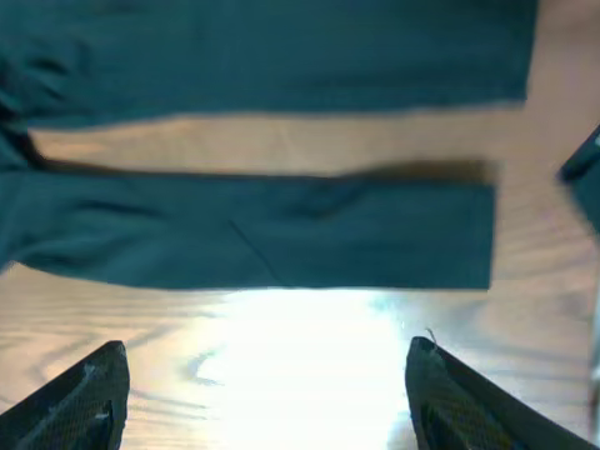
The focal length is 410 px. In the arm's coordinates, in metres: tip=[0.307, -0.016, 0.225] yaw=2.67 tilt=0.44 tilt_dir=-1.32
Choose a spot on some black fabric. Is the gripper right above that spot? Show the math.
Black fabric: pixel (594, 174)
Spot straight below the gripper: (354, 241)
Offset right in the image: about 0.150 m
Offset up in the image: about 0.051 m
Image right, in the arm's axes = (cos(yaw), sin(yaw)) = (cos(2.67), sin(2.67)) = (-0.891, 0.454)
Image up, in the arm's axes = (-sin(yaw), cos(yaw)) = (-0.454, -0.891)
Move = offset right * image right + offset up * image up = 0.150 * (-0.891, 0.454) + 0.051 * (-0.454, -0.891) = (-0.157, 0.023) m
Goal = tip + move = (0.307, -0.016) + (-0.157, 0.023) = (0.150, 0.007) m
Distance to move = sqrt((-0.157)^2 + 0.023^2) = 0.159 m
Lined up (within 0.02 m)? 0.159 >= 0.02, so no
